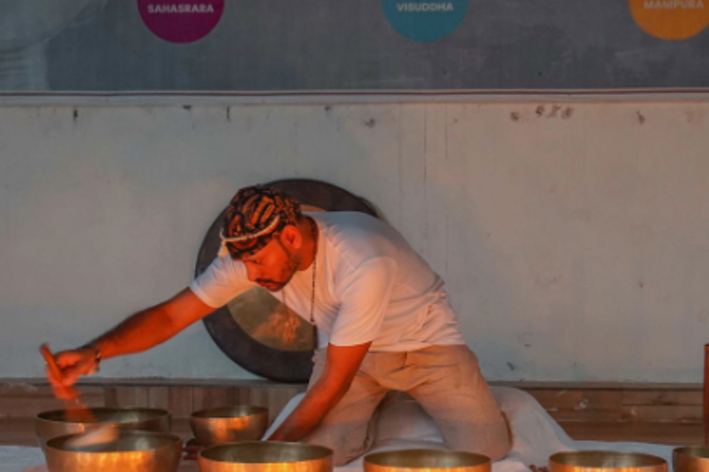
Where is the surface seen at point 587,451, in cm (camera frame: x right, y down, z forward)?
(69, 64, 331)

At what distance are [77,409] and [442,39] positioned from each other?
2365 mm

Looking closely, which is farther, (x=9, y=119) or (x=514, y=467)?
(x=9, y=119)

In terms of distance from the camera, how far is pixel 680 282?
510 centimetres

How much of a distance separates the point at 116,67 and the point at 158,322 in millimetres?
1975

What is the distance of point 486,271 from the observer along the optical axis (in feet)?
16.9

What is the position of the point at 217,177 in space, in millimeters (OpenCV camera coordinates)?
(-619, -262, 5273)

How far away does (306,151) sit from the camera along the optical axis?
17.1ft

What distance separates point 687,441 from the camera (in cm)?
431

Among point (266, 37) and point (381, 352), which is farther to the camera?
point (266, 37)

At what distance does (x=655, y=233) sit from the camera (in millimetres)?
5114

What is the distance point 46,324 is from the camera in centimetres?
534

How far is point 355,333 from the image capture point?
3249 millimetres

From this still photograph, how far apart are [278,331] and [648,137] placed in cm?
188

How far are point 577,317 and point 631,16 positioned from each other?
134cm

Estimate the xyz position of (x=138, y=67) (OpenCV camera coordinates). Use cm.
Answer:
(-95, -74, 522)

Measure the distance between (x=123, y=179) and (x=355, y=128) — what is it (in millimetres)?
1091

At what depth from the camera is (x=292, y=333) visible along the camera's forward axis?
5.17 m

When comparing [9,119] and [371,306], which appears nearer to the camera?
[371,306]

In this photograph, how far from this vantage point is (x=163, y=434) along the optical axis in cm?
345

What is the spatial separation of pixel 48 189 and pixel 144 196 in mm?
443
